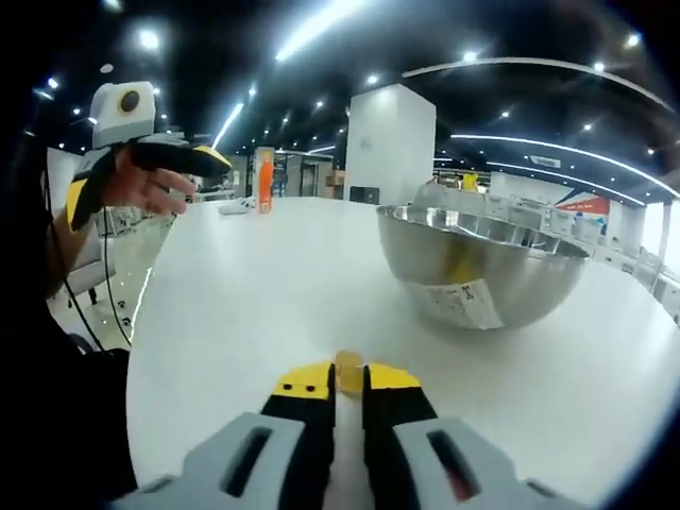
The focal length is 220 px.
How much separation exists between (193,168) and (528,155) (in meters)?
6.831

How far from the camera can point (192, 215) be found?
29.80 inches

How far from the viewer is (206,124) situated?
410.5cm

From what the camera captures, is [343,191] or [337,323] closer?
[337,323]

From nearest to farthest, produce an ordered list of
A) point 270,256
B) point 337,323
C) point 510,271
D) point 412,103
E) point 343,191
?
point 510,271
point 337,323
point 270,256
point 412,103
point 343,191

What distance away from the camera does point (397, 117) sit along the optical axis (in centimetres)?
267.6

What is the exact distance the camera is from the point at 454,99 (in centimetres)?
282.6

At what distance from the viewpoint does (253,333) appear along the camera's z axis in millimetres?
151

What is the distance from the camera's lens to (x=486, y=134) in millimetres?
3792

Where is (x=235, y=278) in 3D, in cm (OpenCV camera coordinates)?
(-13.5, 2.6, 23.9)

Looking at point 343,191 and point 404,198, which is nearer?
point 404,198

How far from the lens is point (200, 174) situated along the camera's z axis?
17.3cm

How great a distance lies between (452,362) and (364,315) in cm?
8.6

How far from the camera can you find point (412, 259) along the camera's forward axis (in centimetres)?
13.4

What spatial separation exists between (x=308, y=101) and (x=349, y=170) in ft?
5.937

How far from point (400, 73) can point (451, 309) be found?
3.665 meters

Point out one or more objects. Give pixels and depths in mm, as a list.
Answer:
- table (266,287): 226 mm
- stainless steel bowl (480,264): 98 mm
- orange bottle (264,182): 742 mm
- small yellow QQ candy (347,367): 116 mm

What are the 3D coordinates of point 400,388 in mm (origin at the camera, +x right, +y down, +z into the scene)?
(21, 55, 80)
